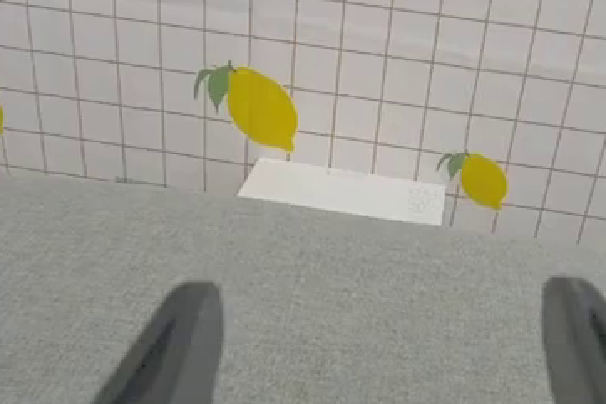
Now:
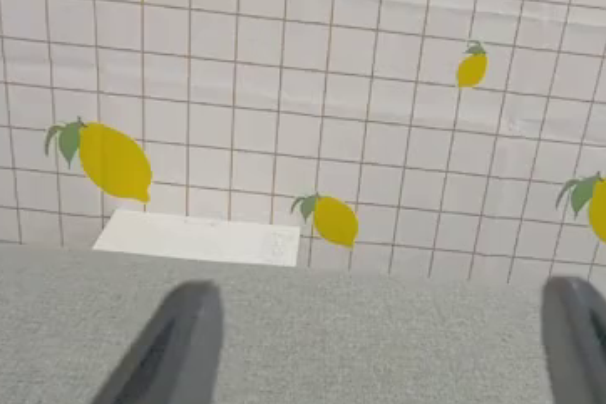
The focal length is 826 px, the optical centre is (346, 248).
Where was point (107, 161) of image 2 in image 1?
[255, 108]
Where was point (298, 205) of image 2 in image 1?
[446, 162]
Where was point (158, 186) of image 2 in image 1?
[303, 136]
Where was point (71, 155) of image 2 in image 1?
[219, 99]
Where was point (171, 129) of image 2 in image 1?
[321, 77]
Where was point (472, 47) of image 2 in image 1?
out of view
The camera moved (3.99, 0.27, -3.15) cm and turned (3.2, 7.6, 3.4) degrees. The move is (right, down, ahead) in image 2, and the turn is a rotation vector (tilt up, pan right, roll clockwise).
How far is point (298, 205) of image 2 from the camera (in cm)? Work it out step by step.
In image 1: (446, 162)
Lens distortion: small
With the camera's turn undone = (446, 162) rotated by (-3.2, -7.6, -3.4) degrees = (332, 206)
Disparity in x = 332 - 298 = 34 px
Pixels from centre = 332 - 346 = -14 px
Depth = (focal length * move right - pixels from centre * move ahead) / disparity = (826 * 3.99 - (-14) * (-3.15)) / 34 = (3295.74 - 44.1) / 34 = 3251.64 / 34 = 95.6 cm
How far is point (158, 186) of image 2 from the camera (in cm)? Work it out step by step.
In image 1: (303, 136)
Lens distortion: small
With the camera's turn undone = (303, 136) rotated by (-3.2, -7.6, -3.4) degrees = (187, 187)
Disparity in x = 187 - 158 = 29 px
Pixels from centre = 187 - 346 = -159 px
Depth = (focal length * move right - pixels from centre * move ahead) / disparity = (826 * 3.99 - (-159) * (-3.15)) / 29 = (3295.74 - 500.85) / 29 = 2794.89 / 29 = 96.4 cm
